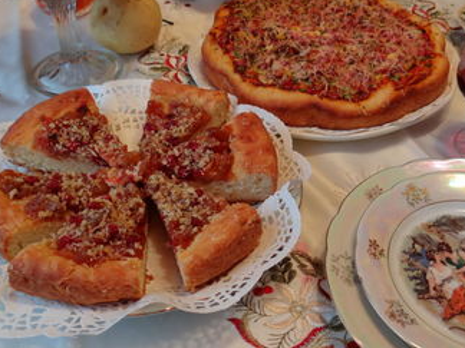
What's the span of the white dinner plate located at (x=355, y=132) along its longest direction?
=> Maybe 25.6 centimetres.
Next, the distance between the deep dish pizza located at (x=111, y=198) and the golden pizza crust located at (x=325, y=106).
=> About 22.7 centimetres apart.
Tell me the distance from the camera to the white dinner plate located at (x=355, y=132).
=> Around 76.8 centimetres.
